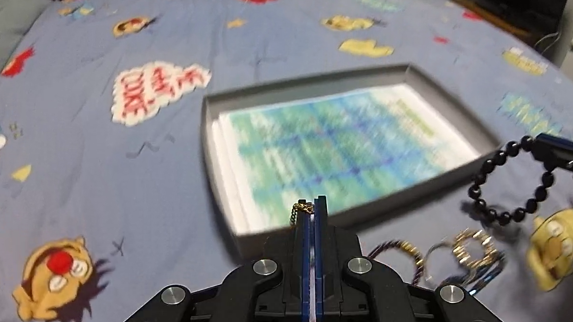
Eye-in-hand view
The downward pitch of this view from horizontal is 47 deg.
